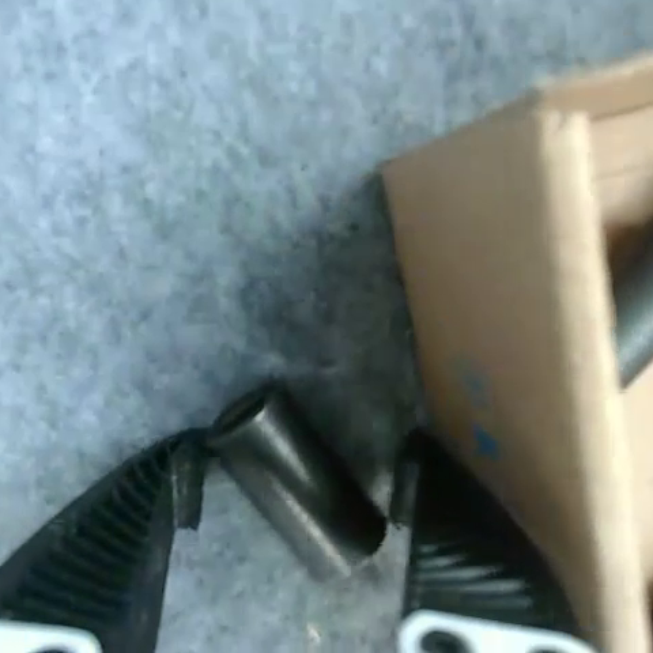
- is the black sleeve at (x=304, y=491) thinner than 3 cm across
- yes
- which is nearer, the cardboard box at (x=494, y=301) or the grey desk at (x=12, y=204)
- The cardboard box.
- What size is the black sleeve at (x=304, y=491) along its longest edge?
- Maybe 3.4 cm.
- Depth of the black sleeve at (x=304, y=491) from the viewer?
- 10.3 cm, roughly.
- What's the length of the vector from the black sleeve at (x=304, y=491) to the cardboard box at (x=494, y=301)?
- Close to 4.4 cm.
